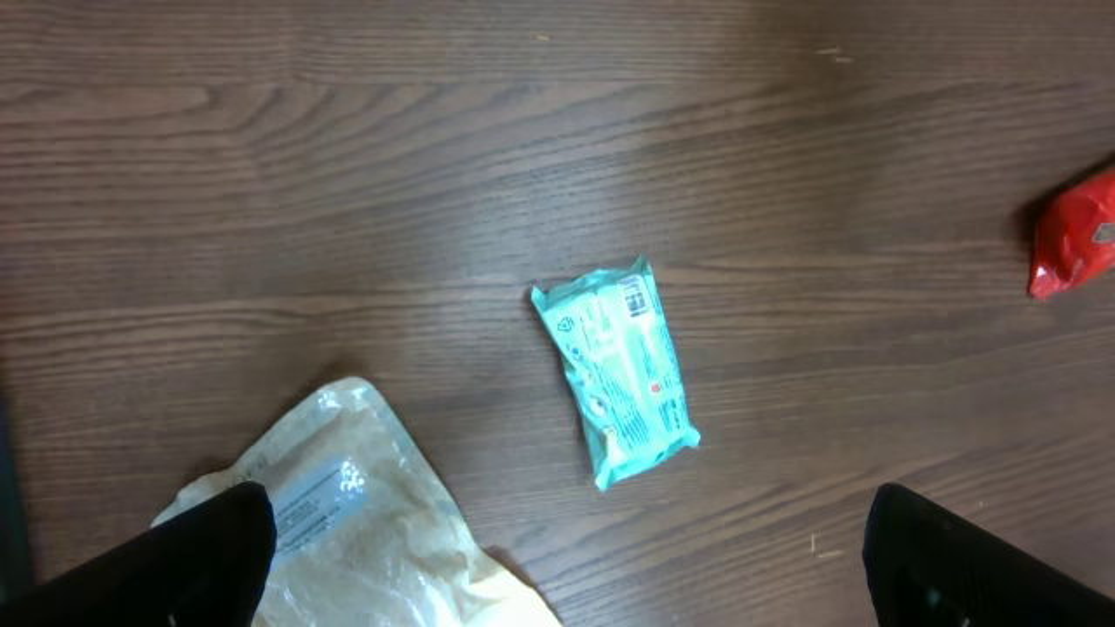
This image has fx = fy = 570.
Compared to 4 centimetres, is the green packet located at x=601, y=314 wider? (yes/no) Yes
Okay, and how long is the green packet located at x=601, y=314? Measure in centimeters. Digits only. 12.6
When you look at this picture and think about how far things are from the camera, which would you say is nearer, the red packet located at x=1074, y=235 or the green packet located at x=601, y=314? green packet
